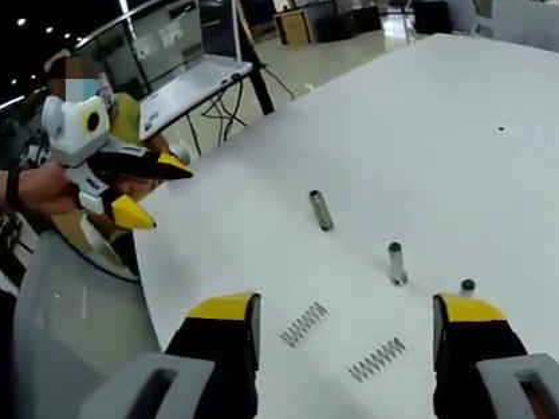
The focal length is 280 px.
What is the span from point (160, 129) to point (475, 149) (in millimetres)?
553

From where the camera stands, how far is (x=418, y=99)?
50.0 centimetres

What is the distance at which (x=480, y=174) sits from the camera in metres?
0.31

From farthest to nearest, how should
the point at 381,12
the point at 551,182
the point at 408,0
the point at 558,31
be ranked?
the point at 381,12 > the point at 408,0 > the point at 558,31 > the point at 551,182

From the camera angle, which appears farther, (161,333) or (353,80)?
(353,80)

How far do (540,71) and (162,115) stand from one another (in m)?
0.91

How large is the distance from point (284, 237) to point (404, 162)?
8.04 inches

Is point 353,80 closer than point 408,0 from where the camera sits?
Yes

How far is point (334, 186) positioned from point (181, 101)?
375 millimetres

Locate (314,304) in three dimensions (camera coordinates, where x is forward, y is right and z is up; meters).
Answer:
(0.283, 0.033, -0.099)

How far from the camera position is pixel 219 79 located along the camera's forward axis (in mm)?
527

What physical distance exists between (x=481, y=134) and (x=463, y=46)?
0.59m

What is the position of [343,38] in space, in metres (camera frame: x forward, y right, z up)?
(4.119, 0.990, 2.921)

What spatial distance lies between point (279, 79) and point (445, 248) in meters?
3.46

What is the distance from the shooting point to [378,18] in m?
3.92

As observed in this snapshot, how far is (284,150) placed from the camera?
1.727 ft

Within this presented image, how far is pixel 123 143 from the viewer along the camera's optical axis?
32.6 centimetres

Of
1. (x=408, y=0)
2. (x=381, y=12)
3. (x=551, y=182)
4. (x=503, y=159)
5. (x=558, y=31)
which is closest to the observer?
(x=551, y=182)

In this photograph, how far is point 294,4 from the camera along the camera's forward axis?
14.325ft

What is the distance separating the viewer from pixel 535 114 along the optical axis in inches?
13.15

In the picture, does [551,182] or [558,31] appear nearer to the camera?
[551,182]

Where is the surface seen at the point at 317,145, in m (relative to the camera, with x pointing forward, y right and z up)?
(0.499, 0.066, 0.116)

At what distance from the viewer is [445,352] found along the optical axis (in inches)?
2.70
